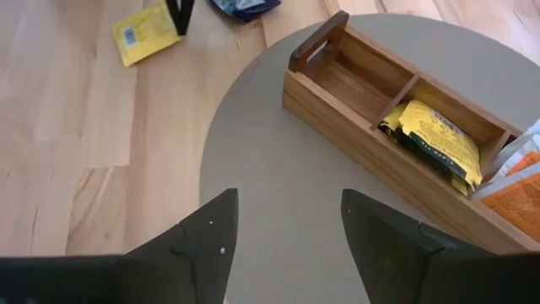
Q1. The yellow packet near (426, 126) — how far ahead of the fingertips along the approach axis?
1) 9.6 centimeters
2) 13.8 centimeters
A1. 1) 9.6 centimeters

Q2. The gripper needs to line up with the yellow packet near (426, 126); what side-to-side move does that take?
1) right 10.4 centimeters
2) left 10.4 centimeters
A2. 1) right 10.4 centimeters

